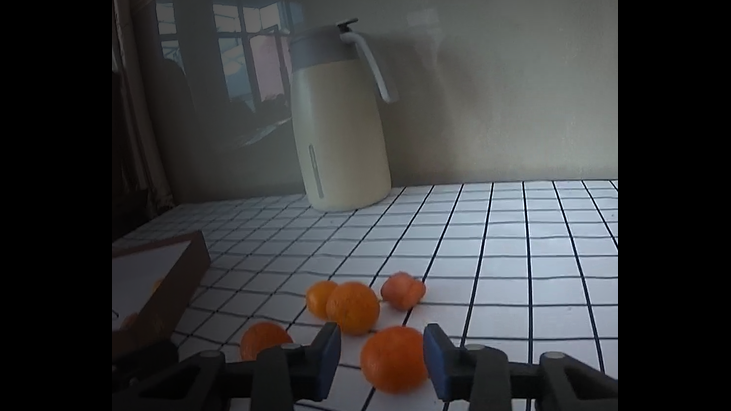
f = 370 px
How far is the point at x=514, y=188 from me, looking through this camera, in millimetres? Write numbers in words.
Five hundred seven millimetres.
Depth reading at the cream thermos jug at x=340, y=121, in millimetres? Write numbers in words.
Five hundred three millimetres.
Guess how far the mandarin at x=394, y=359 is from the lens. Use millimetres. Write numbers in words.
One hundred ninety-two millimetres.
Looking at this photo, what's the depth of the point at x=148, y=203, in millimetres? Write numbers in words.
Eight hundred thirty-seven millimetres.
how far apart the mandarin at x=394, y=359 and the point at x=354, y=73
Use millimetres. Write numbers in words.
Four hundred ten millimetres.
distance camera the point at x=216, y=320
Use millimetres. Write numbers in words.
Three hundred seventeen millimetres.
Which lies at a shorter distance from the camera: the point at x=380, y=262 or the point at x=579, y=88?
The point at x=380, y=262.
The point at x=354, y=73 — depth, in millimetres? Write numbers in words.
Four hundred ninety-eight millimetres.
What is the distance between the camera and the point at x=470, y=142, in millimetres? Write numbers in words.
Five hundred seventy-two millimetres.
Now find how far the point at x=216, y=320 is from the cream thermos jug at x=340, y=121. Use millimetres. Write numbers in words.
Three hundred nine millimetres.
